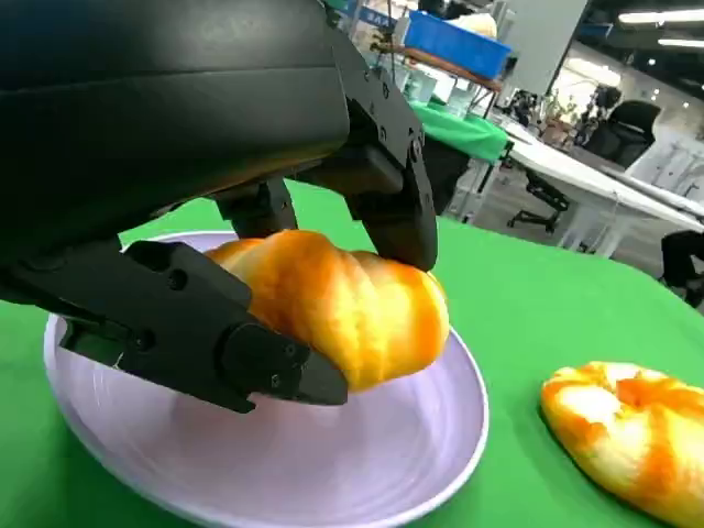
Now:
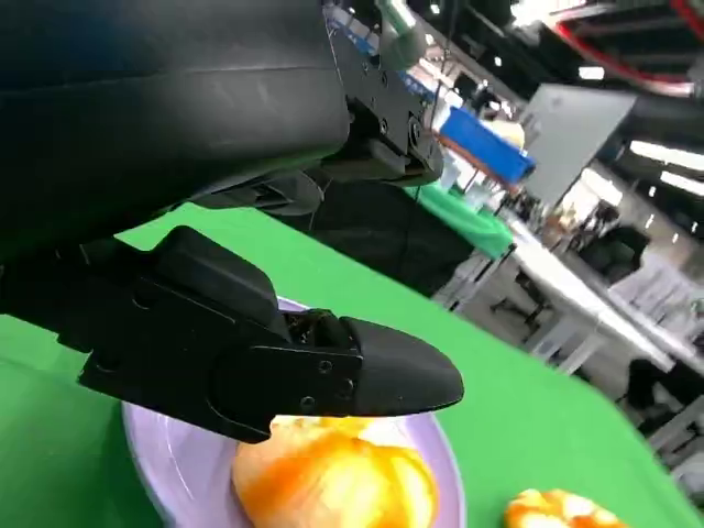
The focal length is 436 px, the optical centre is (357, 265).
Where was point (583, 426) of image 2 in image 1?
[617, 300]
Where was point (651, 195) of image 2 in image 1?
[652, 64]
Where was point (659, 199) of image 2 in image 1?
[661, 72]
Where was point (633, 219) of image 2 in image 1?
[636, 97]
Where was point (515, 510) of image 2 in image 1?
[551, 388]
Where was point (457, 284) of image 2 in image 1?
[460, 199]
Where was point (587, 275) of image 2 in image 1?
[599, 164]
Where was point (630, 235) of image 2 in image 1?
[636, 112]
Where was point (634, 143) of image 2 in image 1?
[622, 13]
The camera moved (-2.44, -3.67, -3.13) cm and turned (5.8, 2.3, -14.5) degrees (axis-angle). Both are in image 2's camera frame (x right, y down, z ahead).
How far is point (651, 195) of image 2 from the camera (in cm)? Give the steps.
In image 1: (652, 64)
Lens distortion: small
Without the rotation = (652, 64) rotated by (-5.8, -2.3, 14.5) degrees = (651, 192)
Disparity in y = 192 - 195 = -3 px, too small to triangulate
Depth ≈ 499.3 cm
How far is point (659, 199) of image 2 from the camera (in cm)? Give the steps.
In image 1: (661, 72)
Lens distortion: small
Without the rotation = (661, 72) rotated by (-5.8, -2.3, 14.5) degrees = (658, 201)
Disparity in y = 201 - 199 = 2 px, too small to triangulate
Depth ≈ 496.4 cm
